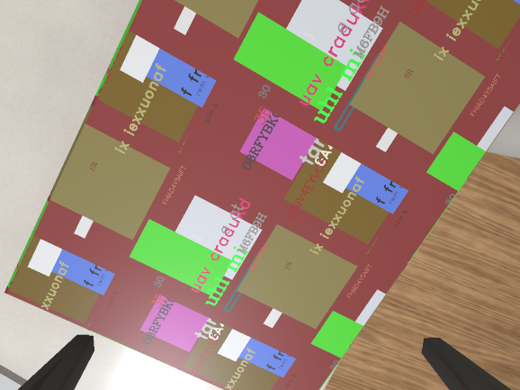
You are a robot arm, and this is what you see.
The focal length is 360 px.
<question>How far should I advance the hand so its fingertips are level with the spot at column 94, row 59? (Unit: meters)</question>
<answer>The spot at column 94, row 59: 0.015 m.</answer>
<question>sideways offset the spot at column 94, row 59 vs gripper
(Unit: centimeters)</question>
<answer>4.4 cm left.</answer>
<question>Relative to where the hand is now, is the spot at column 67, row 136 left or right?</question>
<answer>The spot at column 67, row 136? left.</answer>
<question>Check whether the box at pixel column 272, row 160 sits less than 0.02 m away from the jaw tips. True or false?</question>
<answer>false</answer>
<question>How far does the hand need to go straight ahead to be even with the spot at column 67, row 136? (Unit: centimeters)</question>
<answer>It's 1.5 cm.</answer>
